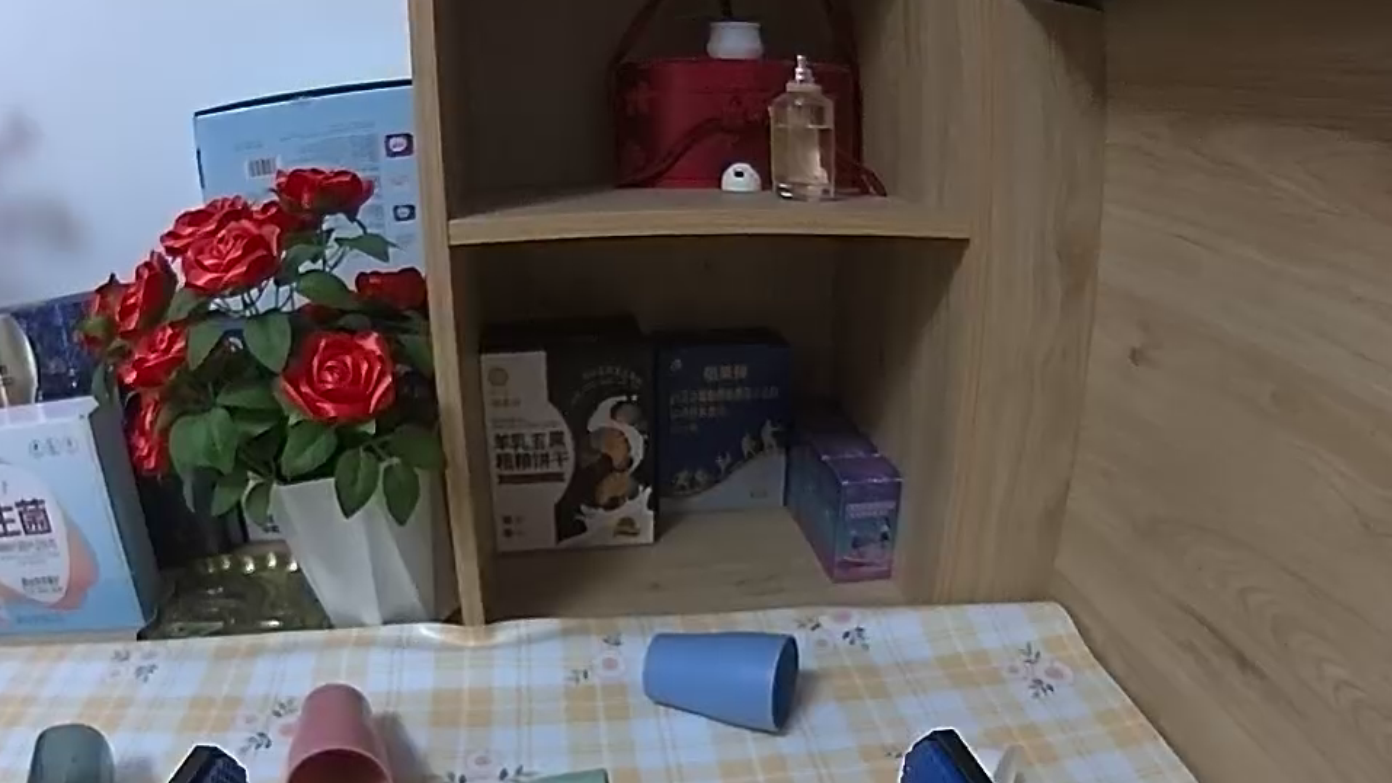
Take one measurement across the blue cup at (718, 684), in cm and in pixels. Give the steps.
Physical size ≈ 6.7 cm
Edges: (715, 723), (723, 631)
Size in pixels = √((723 − 715)² + (723 − 631)²) = 92 px
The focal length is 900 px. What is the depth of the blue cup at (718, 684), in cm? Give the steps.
Depth = focal length × physical size / size in pixels = 900 × 6.7 / 92 = 65.5 cm
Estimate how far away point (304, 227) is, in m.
0.648
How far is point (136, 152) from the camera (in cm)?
91.9
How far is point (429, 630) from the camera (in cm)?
77.9
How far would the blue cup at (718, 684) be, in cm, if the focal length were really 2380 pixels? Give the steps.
Depth = focal length × physical size / size in pixels = 2380 × 6.7 / 92 = 173.3 cm
